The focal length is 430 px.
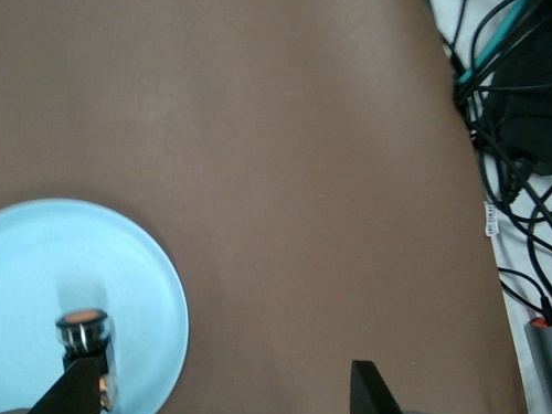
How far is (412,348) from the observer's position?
1.207 feet

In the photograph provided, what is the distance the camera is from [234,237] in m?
0.343

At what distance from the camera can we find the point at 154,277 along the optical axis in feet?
1.051

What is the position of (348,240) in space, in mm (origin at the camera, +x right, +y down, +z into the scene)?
(60, 28, 364)

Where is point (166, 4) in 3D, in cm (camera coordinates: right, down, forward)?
(-9.0, -16.5, 34.8)

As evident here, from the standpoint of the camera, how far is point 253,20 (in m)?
0.363

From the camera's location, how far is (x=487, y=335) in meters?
0.384

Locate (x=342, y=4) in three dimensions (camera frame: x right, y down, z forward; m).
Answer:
(0.058, -0.177, 0.383)

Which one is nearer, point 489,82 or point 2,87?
point 2,87

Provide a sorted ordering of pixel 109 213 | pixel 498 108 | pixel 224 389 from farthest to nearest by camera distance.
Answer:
pixel 498 108, pixel 224 389, pixel 109 213

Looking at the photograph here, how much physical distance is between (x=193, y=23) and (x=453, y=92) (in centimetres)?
23.7

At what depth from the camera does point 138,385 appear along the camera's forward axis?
1.011 feet

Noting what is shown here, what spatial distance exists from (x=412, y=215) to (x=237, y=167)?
158 mm

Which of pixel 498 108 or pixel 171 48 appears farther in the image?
pixel 498 108

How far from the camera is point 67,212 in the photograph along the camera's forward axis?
1.006 feet

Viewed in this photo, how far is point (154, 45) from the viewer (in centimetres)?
34.3

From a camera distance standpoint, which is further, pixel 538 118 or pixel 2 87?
pixel 538 118

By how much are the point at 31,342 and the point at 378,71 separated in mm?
357

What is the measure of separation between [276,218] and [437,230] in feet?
0.476

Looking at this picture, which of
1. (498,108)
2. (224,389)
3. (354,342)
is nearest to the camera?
(224,389)

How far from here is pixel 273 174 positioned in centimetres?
35.5

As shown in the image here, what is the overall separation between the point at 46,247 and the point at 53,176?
0.180ft

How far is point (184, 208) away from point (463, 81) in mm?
274
